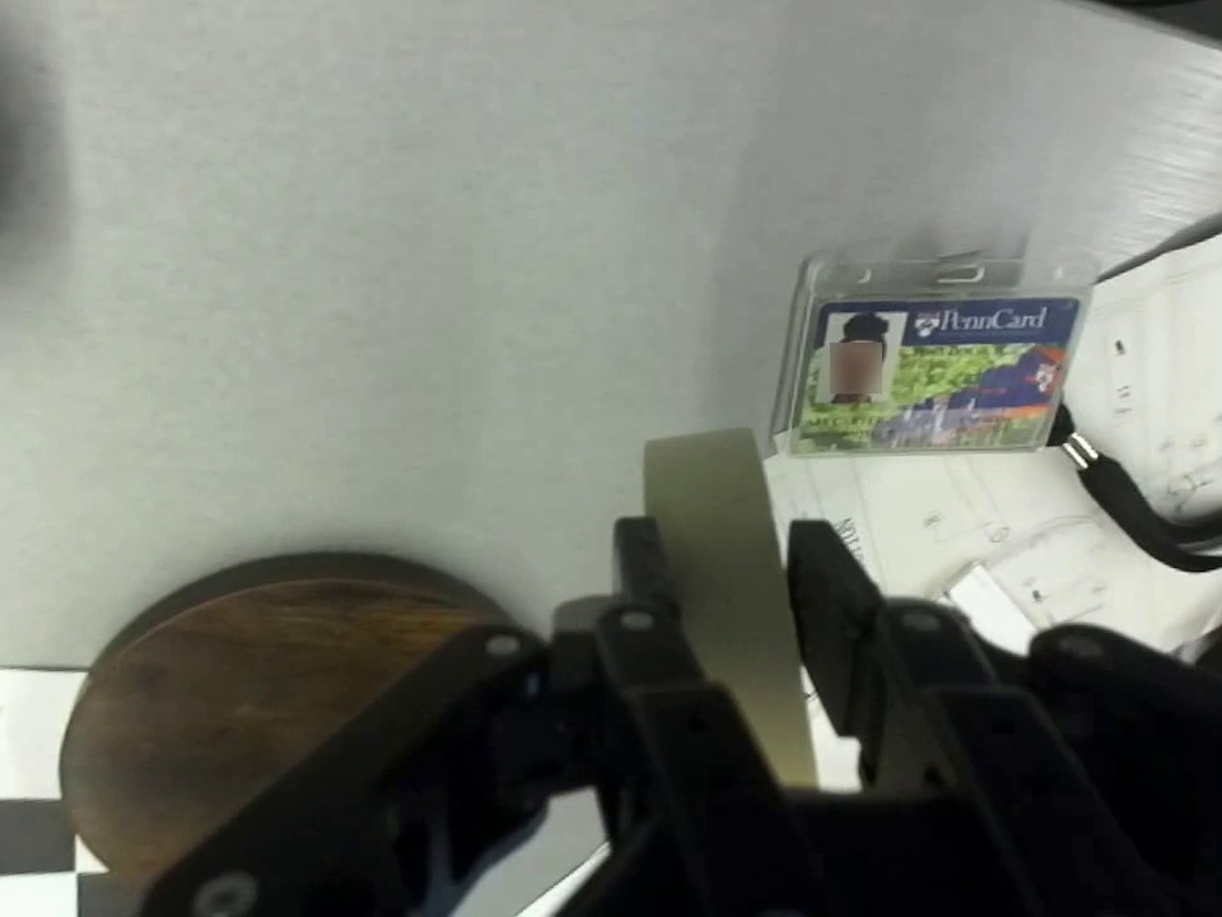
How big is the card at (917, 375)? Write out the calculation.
Actual span ~ 9.1 cm
Endpoints: (799, 378), (1063, 372)
Span in the image = sqrt((1063 - 799)**2 + (378 - 372)**2) = 264 px
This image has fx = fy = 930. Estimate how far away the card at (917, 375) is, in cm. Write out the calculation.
Distance = focal length * actual span / span in the image = 930 * 9.1 / 264 = 32.1 cm
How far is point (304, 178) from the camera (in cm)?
24.5
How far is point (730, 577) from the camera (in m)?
0.166
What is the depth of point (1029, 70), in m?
0.271
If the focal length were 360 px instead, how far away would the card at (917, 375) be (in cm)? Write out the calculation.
Distance = focal length * actual span / span in the image = 360 * 9.1 / 264 = 12.4 cm
